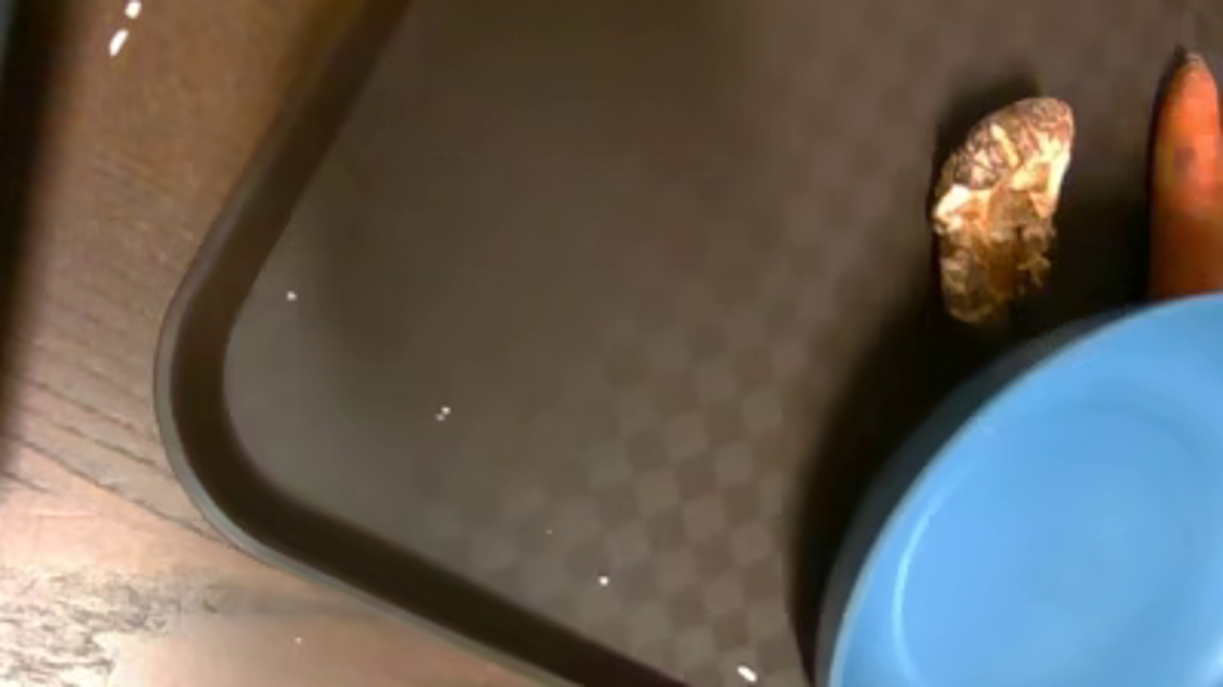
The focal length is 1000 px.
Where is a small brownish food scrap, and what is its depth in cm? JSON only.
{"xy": [997, 191], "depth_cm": 28.2}
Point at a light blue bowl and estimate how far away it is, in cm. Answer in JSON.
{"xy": [1154, 571], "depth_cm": 33.4}
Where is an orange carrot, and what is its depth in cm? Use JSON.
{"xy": [1187, 139], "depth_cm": 30.9}
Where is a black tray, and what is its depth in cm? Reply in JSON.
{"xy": [562, 354], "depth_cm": 27.0}
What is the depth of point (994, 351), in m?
0.317
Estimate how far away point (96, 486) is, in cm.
24.0
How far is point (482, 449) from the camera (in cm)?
26.8
